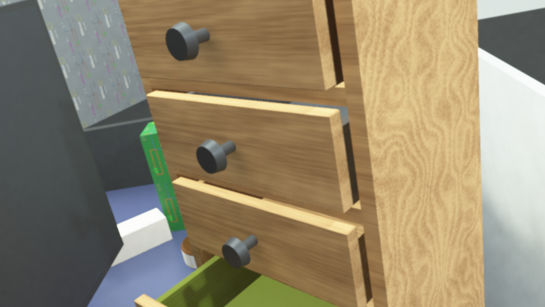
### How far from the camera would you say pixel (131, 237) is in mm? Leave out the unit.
896

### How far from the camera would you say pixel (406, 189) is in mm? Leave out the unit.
380

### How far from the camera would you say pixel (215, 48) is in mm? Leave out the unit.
376

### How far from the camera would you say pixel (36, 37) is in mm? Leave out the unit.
622

